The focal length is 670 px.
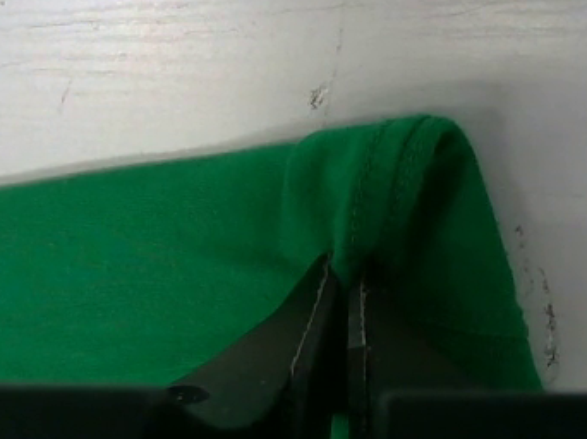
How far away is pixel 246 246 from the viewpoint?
15.5cm

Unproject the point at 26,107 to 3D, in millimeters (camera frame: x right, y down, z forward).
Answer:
(-66, -28, 175)

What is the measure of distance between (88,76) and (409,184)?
3.27 inches

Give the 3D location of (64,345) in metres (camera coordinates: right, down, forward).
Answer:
(-0.062, 0.034, 0.192)

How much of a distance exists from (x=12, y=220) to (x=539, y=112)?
0.137m

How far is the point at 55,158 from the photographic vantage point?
0.177 meters

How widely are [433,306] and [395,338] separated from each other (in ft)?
0.143

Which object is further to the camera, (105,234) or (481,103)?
(105,234)

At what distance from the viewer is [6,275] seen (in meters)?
0.193

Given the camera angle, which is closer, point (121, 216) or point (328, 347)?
point (328, 347)

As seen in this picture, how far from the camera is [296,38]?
0.457ft

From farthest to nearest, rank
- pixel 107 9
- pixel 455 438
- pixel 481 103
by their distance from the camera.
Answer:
pixel 107 9
pixel 481 103
pixel 455 438

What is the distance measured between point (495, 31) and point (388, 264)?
0.164ft

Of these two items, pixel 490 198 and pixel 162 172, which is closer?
pixel 490 198

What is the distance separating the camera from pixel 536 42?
11.9cm

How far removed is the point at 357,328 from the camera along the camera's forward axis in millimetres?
102

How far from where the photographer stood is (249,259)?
0.513ft

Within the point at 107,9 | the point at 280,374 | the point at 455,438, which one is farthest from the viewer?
the point at 107,9

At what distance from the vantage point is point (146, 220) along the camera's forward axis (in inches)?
6.54

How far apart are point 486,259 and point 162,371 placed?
0.092 m

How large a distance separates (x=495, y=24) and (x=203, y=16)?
0.062m

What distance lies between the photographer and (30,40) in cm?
16.8

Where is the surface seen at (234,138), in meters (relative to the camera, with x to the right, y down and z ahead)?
(-0.013, -0.018, 0.153)
